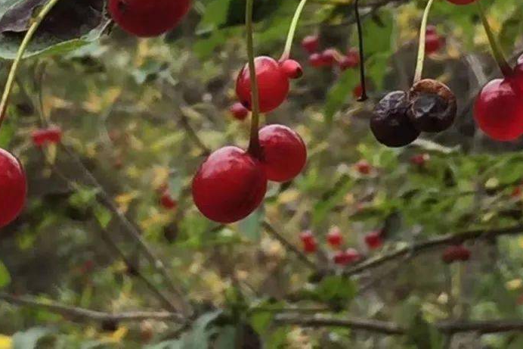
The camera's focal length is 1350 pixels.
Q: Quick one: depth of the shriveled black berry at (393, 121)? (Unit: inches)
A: 5.6 inches.
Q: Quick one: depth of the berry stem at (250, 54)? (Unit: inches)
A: 5.2 inches.
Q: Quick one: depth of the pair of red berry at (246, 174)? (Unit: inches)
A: 5.4 inches.
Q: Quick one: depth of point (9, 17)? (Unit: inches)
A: 5.3 inches.
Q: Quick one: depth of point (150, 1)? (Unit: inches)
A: 4.9 inches.
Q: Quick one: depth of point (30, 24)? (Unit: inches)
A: 5.3 inches.
